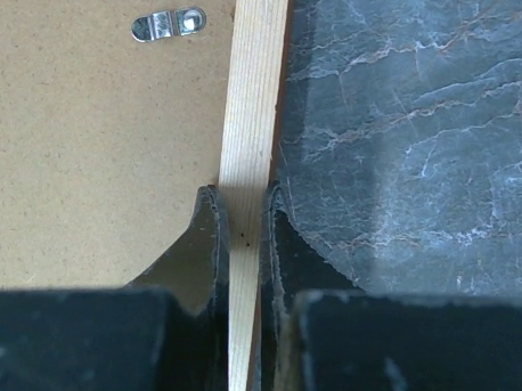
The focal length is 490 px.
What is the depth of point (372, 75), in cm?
15.5
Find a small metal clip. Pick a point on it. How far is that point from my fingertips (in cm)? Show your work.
Where the fingertips would meet: pixel (247, 198), depth ≈ 15.0 cm
Small metal clip: pixel (163, 24), depth ≈ 15.3 cm
Ahead = object depth − fingertip depth = 15.3 − 15.0 = 0.3 cm
Right of the fingertips ≈ -2.6 cm
Down from the fingertips ≈ -5.3 cm
Straight-line distance = √(ahead² + right² + down²) = √(0.3² + (-2.6)² + (-5.3)²) = 5.9 cm
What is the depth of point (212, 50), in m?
0.15
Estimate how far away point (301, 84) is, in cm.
15.8
